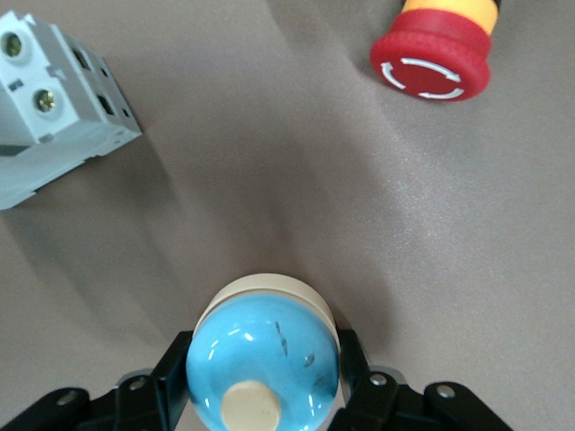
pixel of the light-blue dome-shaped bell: [263, 365]
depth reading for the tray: Not in the image.
